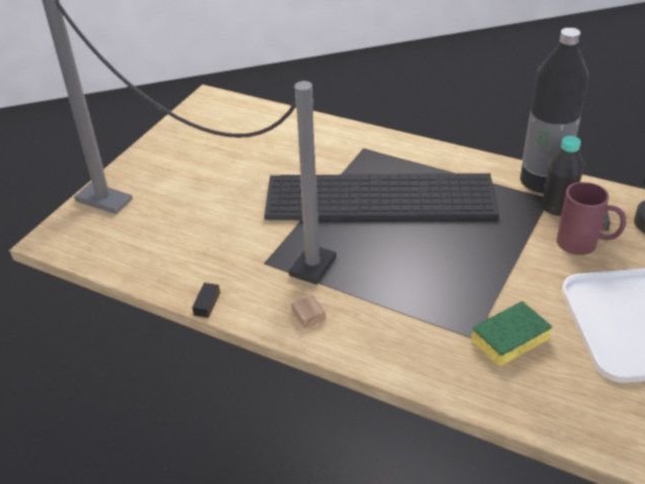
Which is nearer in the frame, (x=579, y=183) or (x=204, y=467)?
(x=579, y=183)

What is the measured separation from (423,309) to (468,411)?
210mm

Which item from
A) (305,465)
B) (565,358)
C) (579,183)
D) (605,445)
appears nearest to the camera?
(605,445)

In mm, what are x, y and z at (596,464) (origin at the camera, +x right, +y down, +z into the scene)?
(368, 300, 1084)

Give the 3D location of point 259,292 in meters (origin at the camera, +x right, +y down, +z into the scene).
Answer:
(-0.108, 0.087, 1.351)

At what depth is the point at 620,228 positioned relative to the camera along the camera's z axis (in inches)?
53.75

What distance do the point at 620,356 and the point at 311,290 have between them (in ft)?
1.624

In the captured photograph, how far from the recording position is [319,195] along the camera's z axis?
5.002 ft

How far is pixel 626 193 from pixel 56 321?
6.060ft

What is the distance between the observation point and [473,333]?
1.242 m

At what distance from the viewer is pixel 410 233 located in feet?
4.767

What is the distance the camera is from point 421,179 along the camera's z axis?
1.548 meters

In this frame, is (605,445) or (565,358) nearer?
(605,445)

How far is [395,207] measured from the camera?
1.485 metres

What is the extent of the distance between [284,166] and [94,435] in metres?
1.112

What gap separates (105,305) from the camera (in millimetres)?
2654

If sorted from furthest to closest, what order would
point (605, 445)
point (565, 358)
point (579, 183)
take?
1. point (579, 183)
2. point (565, 358)
3. point (605, 445)

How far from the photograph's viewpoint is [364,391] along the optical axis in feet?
3.975

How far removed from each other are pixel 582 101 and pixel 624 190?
0.730ft

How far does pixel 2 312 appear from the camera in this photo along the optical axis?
2.643 meters

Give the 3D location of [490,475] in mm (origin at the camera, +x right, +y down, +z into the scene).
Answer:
(446, 621, 2130)

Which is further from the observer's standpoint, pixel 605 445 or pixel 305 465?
pixel 305 465

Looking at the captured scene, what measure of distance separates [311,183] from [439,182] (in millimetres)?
372
